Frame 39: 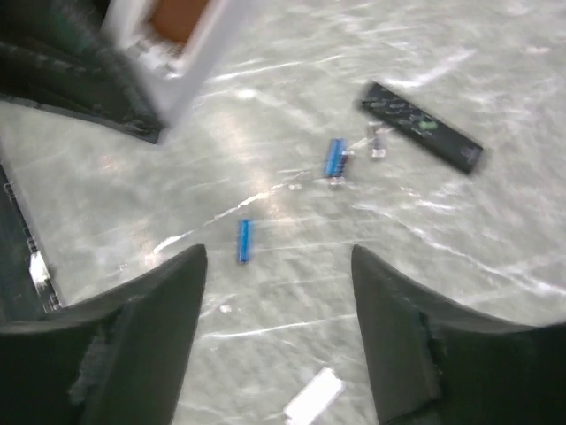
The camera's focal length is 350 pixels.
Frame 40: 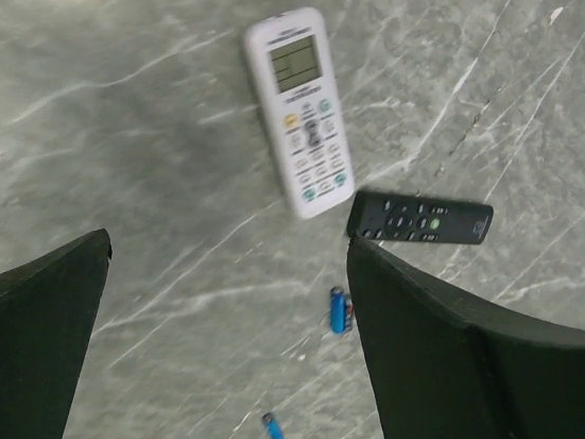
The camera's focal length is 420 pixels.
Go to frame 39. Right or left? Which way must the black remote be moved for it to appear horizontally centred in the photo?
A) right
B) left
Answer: B
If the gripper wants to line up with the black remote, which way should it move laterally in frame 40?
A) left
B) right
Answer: B
